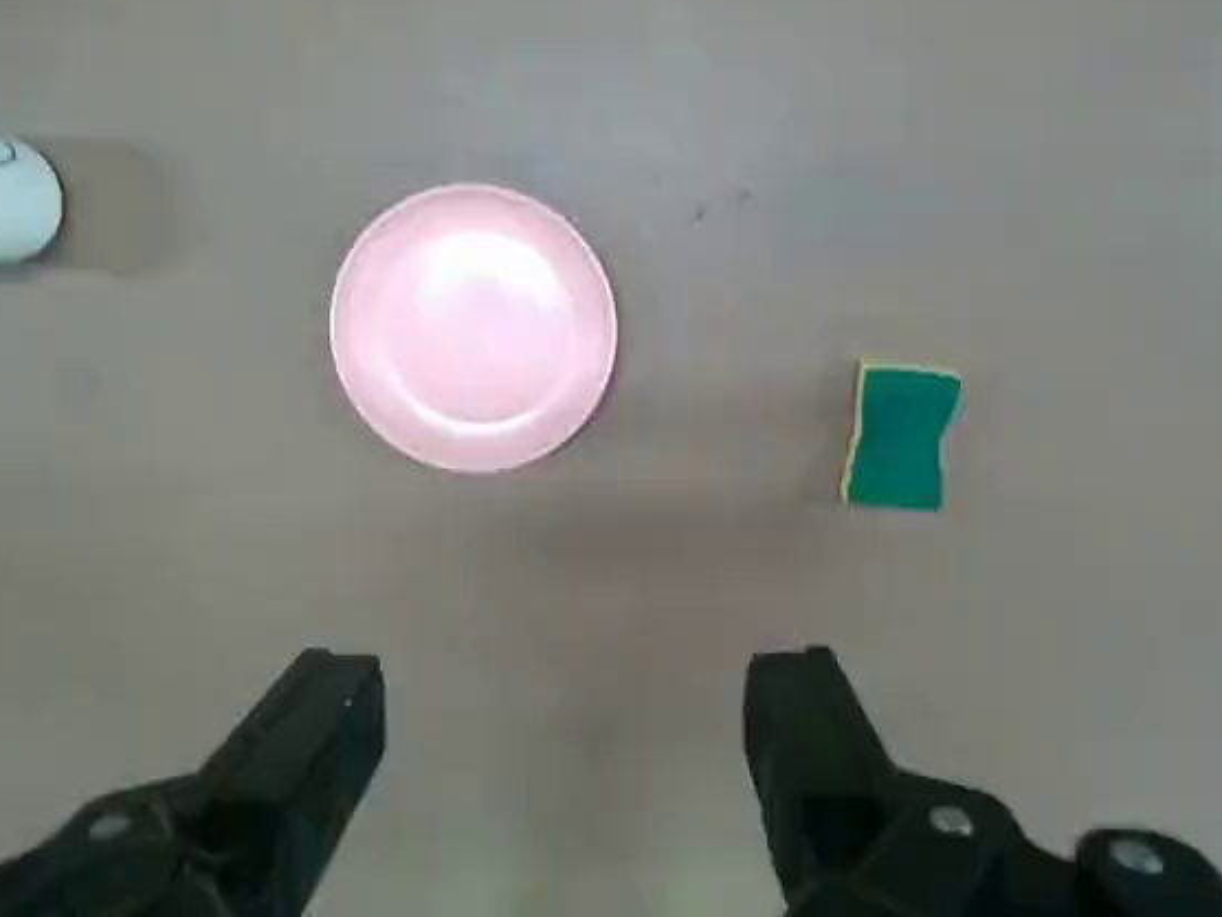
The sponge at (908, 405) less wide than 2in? No.
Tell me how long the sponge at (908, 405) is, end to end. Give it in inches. 4.1
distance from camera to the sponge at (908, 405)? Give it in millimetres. 605
